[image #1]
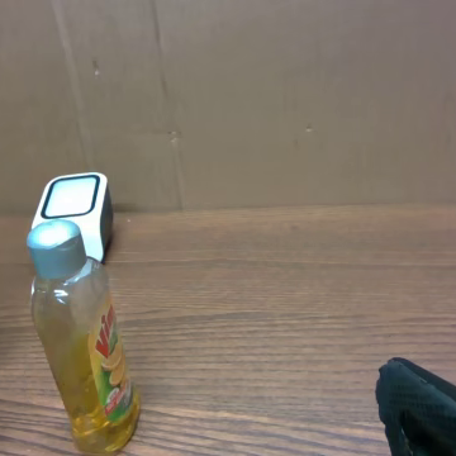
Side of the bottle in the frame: left.
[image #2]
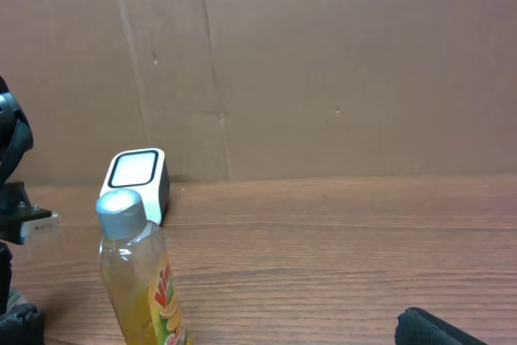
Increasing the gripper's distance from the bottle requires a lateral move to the right.
